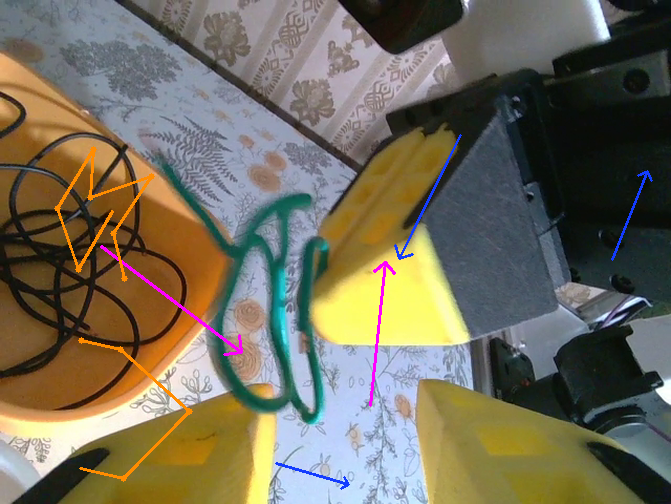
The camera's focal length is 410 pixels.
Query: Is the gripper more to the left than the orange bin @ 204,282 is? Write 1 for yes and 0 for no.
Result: 0
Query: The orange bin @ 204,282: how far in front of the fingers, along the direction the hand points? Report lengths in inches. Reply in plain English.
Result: To be level with the orange bin @ 204,282, the gripper must still advance 7.4 inches.
